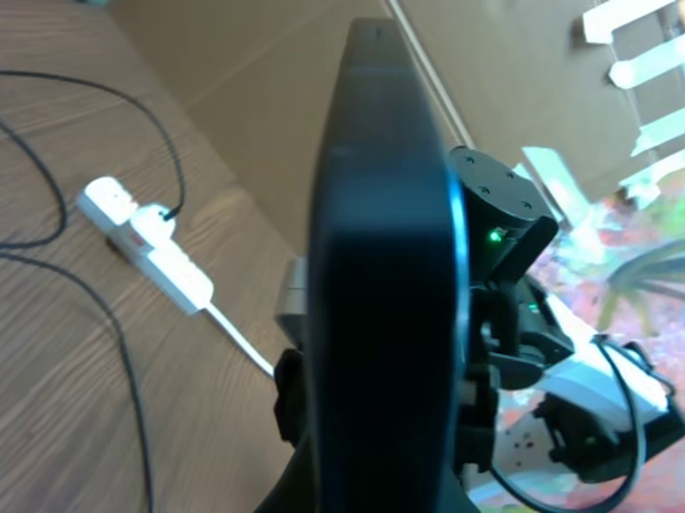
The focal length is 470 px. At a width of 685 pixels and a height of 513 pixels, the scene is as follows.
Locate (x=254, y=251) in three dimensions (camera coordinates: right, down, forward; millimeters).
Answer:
(-162, -9, 889)

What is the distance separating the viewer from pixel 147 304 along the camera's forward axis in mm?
597

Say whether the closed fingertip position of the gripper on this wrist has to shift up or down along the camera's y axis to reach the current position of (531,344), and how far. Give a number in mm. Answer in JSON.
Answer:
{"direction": "down", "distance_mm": 21}

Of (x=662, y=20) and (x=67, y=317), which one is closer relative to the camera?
(x=67, y=317)

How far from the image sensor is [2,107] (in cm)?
56.0

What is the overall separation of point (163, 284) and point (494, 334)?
1.573 feet

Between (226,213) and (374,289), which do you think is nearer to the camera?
(374,289)

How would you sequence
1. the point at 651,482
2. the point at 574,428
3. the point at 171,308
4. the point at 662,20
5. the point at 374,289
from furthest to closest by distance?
the point at 651,482, the point at 662,20, the point at 171,308, the point at 574,428, the point at 374,289

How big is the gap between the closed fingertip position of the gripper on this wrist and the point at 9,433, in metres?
0.427

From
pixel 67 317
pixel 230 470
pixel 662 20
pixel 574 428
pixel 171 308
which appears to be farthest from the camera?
pixel 662 20

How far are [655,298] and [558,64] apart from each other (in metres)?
0.612

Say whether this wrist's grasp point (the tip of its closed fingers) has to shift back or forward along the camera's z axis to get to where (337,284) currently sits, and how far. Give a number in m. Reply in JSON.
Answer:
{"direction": "back", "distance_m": 0.050}

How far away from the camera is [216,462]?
56.2 centimetres

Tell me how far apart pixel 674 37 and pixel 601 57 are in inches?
5.18

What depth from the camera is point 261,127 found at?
942mm

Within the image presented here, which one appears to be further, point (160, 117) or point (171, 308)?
point (160, 117)

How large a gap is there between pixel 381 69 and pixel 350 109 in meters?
0.017

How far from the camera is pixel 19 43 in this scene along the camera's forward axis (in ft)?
2.090

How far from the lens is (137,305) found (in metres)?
0.583

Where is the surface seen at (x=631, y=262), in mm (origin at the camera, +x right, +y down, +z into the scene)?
(664, 15, 1010)

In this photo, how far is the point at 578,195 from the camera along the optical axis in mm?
941

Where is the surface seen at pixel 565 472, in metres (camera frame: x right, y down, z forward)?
(0.225, 0.218, 0.447)

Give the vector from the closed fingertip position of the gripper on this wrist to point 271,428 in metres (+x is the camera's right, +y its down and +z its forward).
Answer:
(-0.107, 0.214, 0.582)

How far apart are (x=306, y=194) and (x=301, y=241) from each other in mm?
108

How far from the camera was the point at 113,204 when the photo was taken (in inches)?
23.46

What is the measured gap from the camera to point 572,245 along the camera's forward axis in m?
1.007

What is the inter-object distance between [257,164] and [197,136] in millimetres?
126
